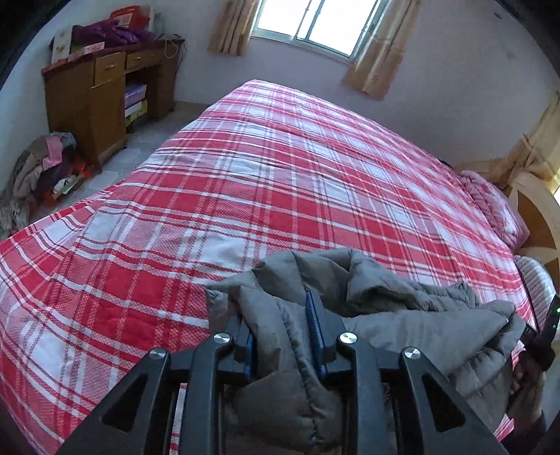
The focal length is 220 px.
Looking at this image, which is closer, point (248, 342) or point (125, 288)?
point (248, 342)

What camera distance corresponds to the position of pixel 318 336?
8.3cm

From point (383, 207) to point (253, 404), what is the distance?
0.419 metres

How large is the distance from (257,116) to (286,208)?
37.9 cm

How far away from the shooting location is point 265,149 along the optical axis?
0.389 m

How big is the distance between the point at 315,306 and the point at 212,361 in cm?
5.8

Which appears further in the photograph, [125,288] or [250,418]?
[125,288]

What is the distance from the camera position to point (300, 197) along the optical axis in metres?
0.325

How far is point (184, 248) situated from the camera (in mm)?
211

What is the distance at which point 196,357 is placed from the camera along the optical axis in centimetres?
6.6

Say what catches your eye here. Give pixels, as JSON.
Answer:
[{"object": "wooden desk", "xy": [102, 91]}, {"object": "grey quilted puffer jacket", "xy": [413, 315]}, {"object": "headboard", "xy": [539, 217]}]

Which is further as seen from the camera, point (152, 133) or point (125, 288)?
point (152, 133)

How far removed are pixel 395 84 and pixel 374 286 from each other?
2.102m

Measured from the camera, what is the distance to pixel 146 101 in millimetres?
1233

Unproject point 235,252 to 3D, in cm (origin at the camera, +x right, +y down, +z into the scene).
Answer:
(-5.1, 1.3, 22.7)

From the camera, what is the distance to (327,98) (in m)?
1.606

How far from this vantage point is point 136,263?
18.1cm

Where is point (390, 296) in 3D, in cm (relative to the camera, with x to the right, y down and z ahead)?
(10.9, 5.7, 19.3)
